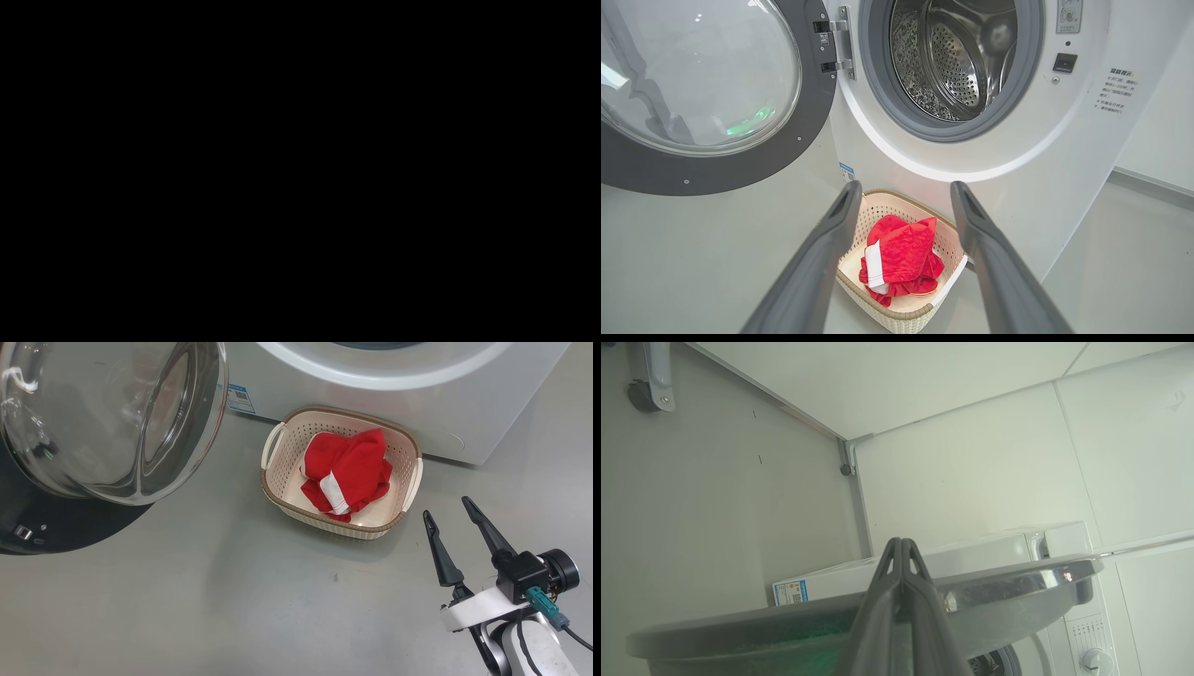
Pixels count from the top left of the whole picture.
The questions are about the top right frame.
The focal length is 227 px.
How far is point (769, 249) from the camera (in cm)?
60.3
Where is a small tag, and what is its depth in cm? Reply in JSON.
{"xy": [823, 39], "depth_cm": 42.1}
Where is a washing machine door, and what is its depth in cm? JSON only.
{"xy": [717, 172], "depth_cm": 38.2}
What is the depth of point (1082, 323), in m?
0.441
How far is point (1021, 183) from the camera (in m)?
0.353
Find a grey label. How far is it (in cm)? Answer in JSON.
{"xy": [1068, 16], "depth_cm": 24.2}
